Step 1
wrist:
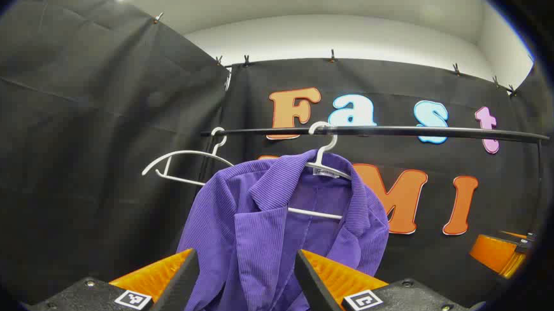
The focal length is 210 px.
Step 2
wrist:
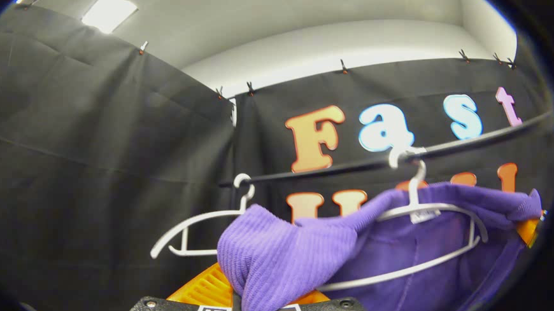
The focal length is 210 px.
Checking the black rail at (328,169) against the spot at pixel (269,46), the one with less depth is the black rail at (328,169).
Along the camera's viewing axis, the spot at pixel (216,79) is 100.9 in out.
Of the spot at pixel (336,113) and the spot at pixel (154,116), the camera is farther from the spot at pixel (336,113).
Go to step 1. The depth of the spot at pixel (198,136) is 40.3 in.
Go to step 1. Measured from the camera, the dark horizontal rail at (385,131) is 13.0 in away.
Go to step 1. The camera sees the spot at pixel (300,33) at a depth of 81.2 in.
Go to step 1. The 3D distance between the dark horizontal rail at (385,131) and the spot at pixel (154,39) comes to 43.1 in.
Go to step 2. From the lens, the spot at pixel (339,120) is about 34.8 in away.
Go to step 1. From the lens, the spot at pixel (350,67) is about 39.5 in away.
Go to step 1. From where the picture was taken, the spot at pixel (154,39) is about 28.9 in away.
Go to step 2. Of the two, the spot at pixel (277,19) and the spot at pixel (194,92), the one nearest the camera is the spot at pixel (194,92).
